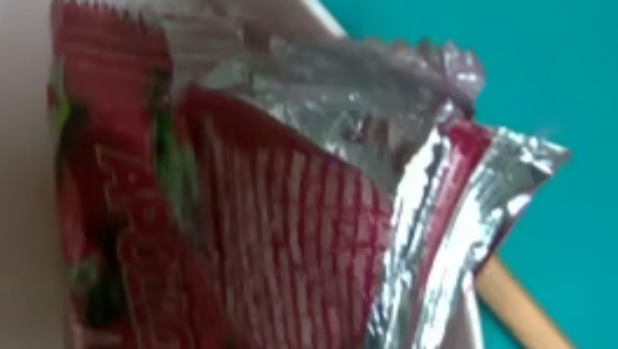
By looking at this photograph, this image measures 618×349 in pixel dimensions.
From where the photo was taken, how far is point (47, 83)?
10.7 centimetres

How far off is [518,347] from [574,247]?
0.020 meters

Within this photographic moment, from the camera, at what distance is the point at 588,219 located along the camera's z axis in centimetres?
13.6

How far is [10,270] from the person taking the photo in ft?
0.373

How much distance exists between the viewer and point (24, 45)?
10.6 cm

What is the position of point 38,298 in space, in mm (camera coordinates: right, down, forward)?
(-43, 20, 115)

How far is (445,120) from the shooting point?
7.9cm

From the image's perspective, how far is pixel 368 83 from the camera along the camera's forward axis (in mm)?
83

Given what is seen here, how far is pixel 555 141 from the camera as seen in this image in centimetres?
13.2

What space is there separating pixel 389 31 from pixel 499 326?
5.4cm

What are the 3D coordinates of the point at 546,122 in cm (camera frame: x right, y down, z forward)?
(3.8, -0.8, 13.1)

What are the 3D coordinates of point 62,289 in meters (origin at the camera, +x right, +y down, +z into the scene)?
(-0.039, 0.018, 0.115)

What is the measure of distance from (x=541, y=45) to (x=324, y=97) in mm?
60

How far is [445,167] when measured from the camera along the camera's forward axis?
0.259 ft

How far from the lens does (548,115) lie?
0.131 metres
